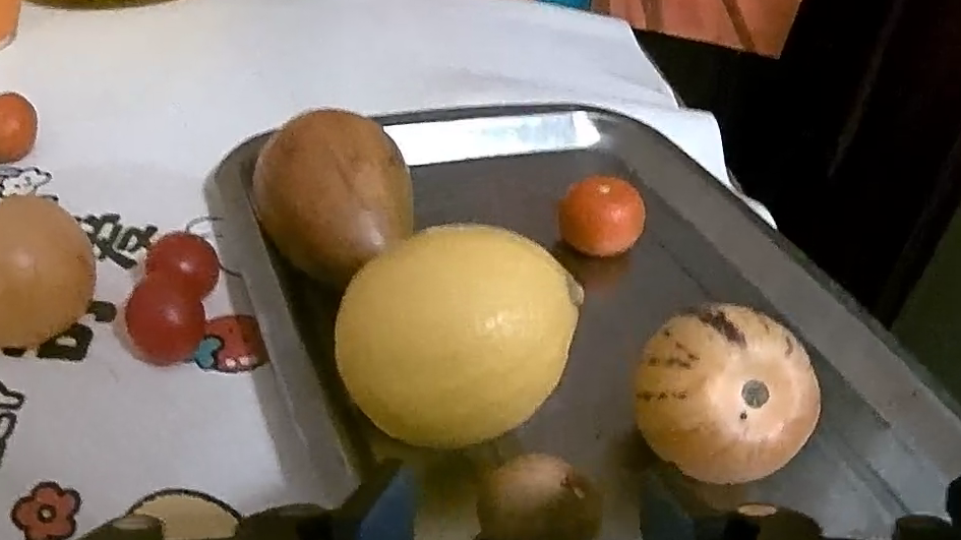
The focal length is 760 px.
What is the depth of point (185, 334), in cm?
19.8
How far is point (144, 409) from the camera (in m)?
0.187
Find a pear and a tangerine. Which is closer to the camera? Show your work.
Pear: at (329, 191), depth: about 22.1 cm
Tangerine: at (599, 217), depth: about 27.6 cm
Depths: 22.1 < 27.6
Closer to the camera: pear
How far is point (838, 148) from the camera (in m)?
1.050
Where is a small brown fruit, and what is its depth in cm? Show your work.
Location: (538, 508)
Edges: (476, 505), (602, 514)
Size in the image = sqrt((602 - 476)^2 + (514 - 505)^2) = 126 px
Physical size: about 2.9 cm
Distance from the camera = focal length * physical size / size in the image = 760 * 2.9 / 126 = 17.5 cm
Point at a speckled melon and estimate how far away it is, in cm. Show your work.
Location: (728, 393)
Edges: (727, 304), (727, 485)
Size in the image = 485 - 304 = 181 px
Physical size: about 4.9 cm
Distance from the camera = focal length * physical size / size in the image = 760 * 4.9 / 181 = 20.6 cm
